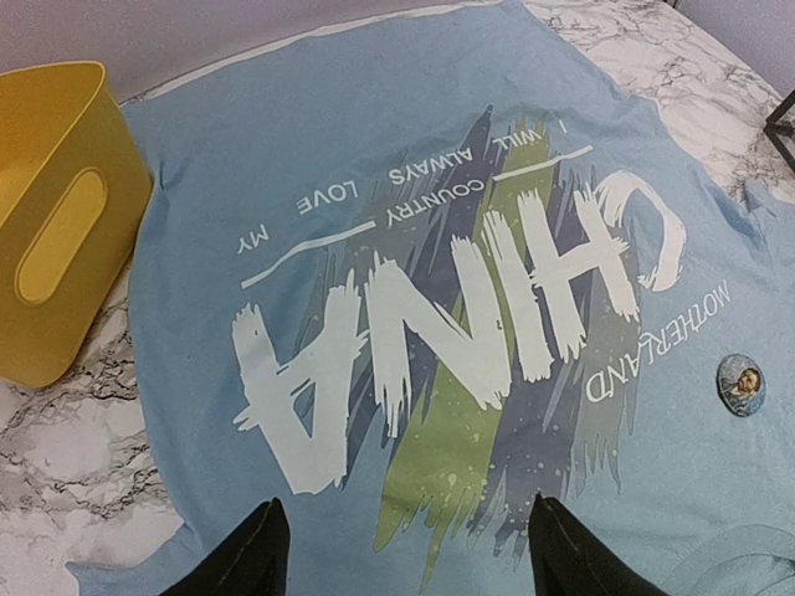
Q: With the gripper at the image centre, which of its sides is less likely to bump the yellow basket @ (x=76, y=183), right or left?
A: right
Q: Measured horizontally, which side edge of the photo is a shorter distance from the yellow basket @ (x=76, y=183): right or left?
A: left
